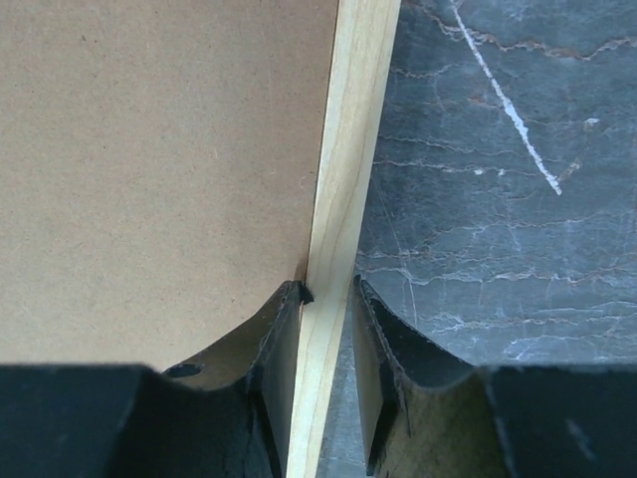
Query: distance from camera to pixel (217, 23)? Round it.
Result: Depth: 13 centimetres.
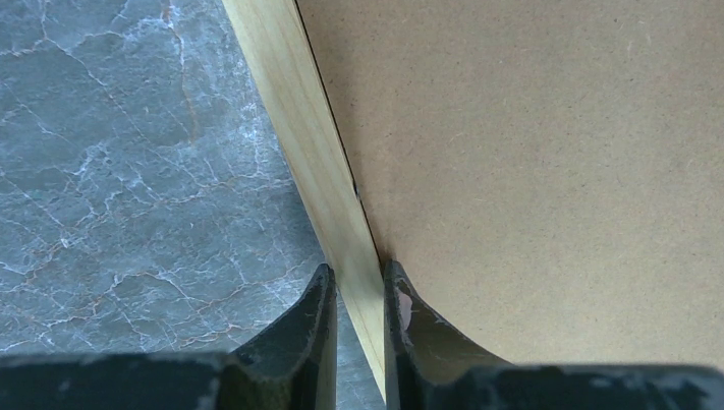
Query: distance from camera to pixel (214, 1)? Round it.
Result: Depth: 11 centimetres.
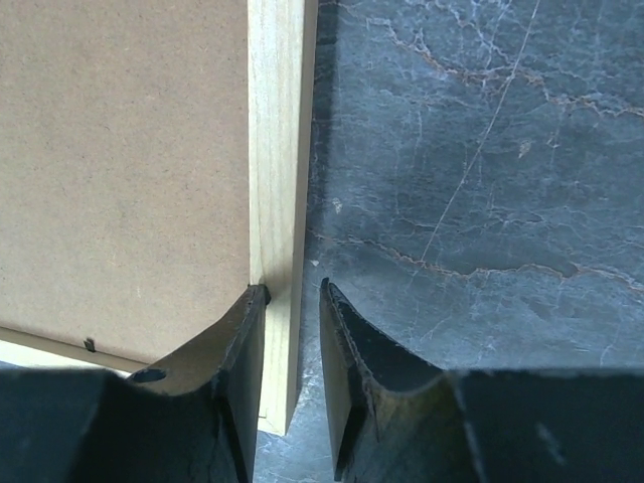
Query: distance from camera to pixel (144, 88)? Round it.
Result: Depth: 14 centimetres.
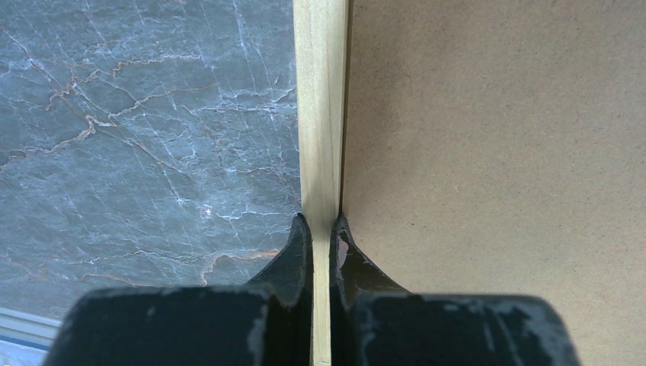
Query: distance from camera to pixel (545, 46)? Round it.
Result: Depth: 10 centimetres.
